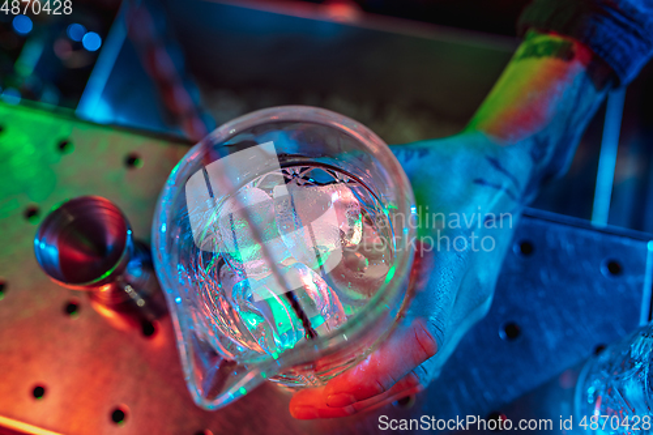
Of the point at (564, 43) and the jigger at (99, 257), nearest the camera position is the jigger at (99, 257).
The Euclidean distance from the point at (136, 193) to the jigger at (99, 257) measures 4.1 cm.
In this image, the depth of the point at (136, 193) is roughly 27.2 cm.
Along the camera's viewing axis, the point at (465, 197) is 26.3 cm out.
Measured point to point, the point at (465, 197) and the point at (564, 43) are 10.4 cm apart.
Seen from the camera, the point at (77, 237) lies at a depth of 24.6 cm.
